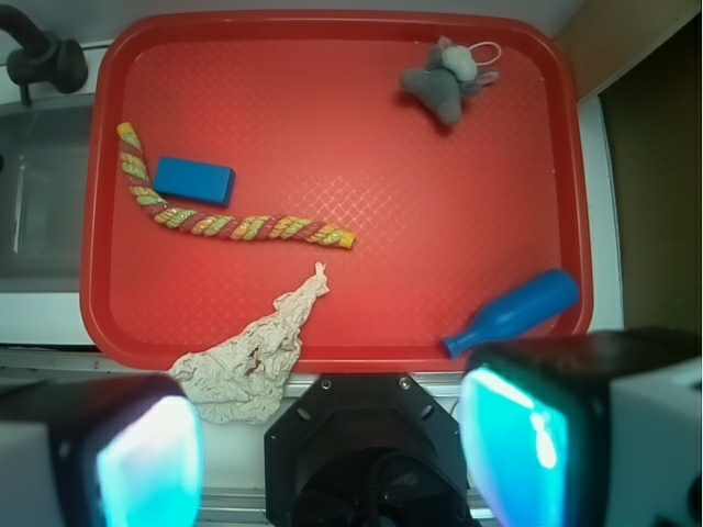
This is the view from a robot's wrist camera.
Tell me the distance from the viewpoint to the gray animal. (Unit: cm) Answer in JSON.

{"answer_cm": 28.8}

How far is the spot at pixel (321, 259) from me, looking through this camera in cm? Answer in JSON.

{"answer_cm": 30.1}

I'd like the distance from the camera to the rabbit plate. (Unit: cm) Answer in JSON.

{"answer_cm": null}

